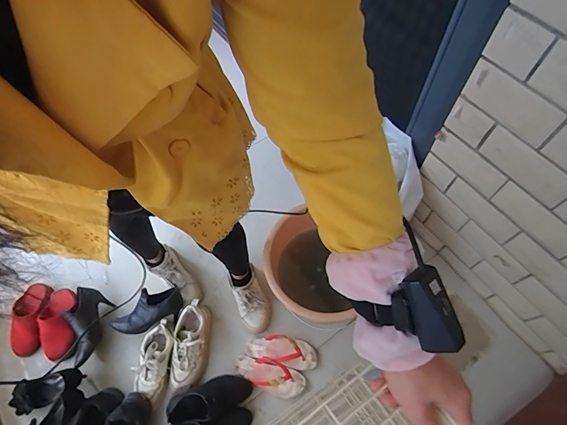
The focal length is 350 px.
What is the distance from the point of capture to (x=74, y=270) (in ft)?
4.20

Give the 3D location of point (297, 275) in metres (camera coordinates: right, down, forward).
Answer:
(0.043, 0.193, 1.080)

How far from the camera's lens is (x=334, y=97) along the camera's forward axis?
0.841 feet

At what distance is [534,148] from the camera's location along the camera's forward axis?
2.507 feet

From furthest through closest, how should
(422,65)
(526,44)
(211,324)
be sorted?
(211,324)
(422,65)
(526,44)

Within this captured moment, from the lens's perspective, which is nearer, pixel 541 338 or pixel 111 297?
pixel 541 338

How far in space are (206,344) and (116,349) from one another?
0.967 ft

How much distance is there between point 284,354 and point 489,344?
0.69m

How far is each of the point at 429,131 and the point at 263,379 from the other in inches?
35.33

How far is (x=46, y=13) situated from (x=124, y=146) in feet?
0.58

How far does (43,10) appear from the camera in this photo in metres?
0.16

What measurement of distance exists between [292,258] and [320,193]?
31.54 inches

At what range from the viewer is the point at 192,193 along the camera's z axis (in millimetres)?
561

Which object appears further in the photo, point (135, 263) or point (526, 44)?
point (135, 263)

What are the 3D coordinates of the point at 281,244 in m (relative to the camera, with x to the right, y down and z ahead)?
(-0.008, 0.101, 1.123)

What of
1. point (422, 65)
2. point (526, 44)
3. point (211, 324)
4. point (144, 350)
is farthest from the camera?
point (211, 324)

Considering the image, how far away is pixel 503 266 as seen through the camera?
1.07 metres

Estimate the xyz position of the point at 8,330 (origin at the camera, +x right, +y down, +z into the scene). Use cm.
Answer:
(-94.2, 40.5, 120.2)

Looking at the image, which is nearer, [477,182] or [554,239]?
[554,239]

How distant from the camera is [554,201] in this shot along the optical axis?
79.4 centimetres

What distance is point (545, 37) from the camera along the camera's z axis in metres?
0.62

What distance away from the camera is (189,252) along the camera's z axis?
1343mm

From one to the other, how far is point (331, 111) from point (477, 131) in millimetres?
762
